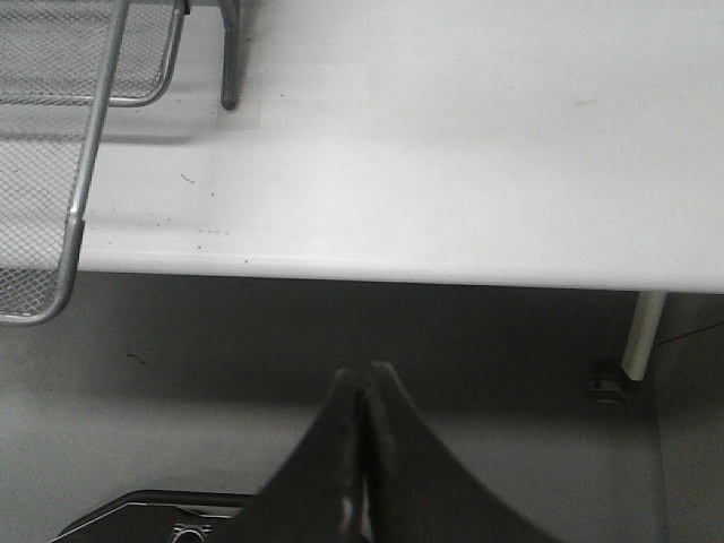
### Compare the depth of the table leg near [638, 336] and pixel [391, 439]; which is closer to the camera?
pixel [391, 439]

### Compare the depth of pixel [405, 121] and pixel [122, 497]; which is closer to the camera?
pixel [405, 121]

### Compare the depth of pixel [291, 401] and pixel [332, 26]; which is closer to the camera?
pixel [332, 26]

